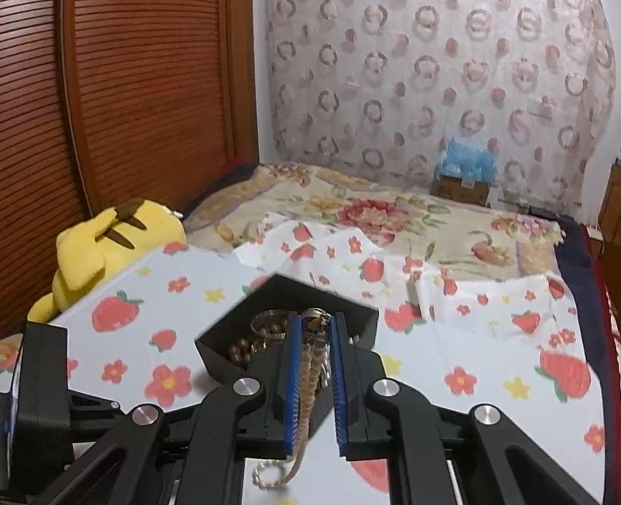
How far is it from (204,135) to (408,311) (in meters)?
1.03

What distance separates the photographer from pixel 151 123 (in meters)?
0.97

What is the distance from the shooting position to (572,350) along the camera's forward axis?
58.2 centimetres

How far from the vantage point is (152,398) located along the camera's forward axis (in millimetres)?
286

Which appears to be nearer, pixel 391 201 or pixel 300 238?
pixel 300 238

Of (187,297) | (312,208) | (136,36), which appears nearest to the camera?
(187,297)

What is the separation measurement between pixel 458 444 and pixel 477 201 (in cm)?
190.4

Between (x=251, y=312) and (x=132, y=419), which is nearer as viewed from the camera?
(x=132, y=419)

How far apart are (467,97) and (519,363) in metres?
1.86

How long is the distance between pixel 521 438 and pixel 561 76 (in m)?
2.12

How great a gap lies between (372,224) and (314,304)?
0.87 meters

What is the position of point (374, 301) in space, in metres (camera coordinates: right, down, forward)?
(0.157, 0.119, 0.785)

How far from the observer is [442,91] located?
1.70m

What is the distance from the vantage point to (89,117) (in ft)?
2.44

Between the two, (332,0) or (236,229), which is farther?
(332,0)

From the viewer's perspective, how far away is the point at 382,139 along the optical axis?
6.657 ft

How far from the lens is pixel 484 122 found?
168.0cm

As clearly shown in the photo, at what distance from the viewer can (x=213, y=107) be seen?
4.005 feet

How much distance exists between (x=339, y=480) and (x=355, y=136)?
7.006 feet

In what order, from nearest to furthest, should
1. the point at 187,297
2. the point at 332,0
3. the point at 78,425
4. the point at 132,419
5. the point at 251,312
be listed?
the point at 132,419 < the point at 78,425 < the point at 251,312 < the point at 187,297 < the point at 332,0

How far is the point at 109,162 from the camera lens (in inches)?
33.87

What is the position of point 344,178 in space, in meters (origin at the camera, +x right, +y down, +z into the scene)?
(0.157, -0.341, 1.489)

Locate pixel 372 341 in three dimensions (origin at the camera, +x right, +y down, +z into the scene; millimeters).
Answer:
(63, 91, 323)
